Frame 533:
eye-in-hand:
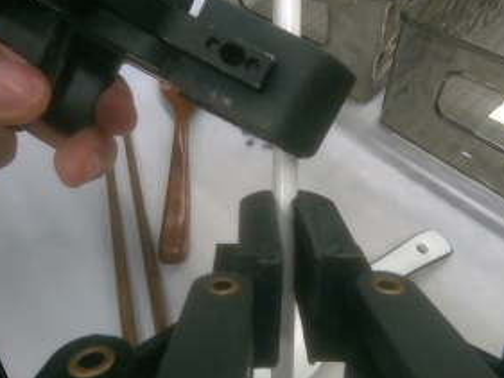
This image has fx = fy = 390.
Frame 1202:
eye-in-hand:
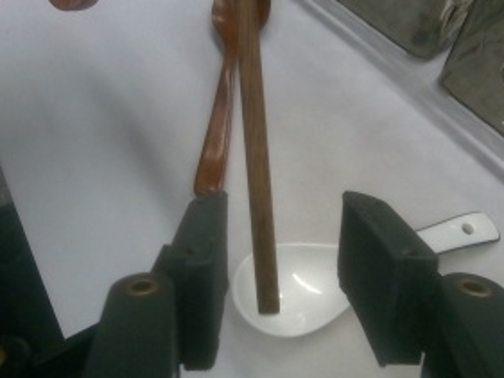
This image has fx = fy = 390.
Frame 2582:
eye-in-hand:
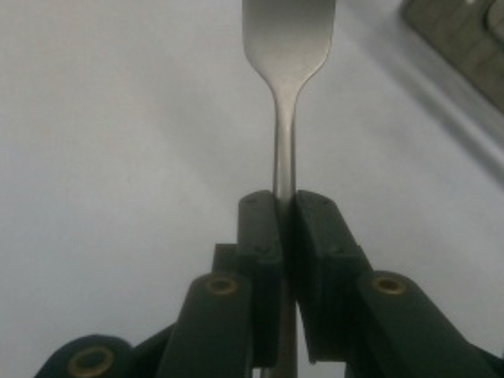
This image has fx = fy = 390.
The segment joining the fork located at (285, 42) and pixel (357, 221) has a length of 9.7 cm.
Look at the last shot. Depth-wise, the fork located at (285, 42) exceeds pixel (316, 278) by 3.0 cm.
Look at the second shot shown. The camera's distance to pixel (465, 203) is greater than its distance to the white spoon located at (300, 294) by 3.1 cm.
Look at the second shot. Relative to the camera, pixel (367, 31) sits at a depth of 27.0 cm.
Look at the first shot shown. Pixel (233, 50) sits 9.2 cm from the camera.
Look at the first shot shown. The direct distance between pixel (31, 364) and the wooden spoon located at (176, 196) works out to 11.2 cm.
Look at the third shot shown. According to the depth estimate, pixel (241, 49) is 19.2 cm from the camera.
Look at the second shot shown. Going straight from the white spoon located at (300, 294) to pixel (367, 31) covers 19.2 cm.
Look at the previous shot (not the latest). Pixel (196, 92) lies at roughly 25.3 cm from the camera.
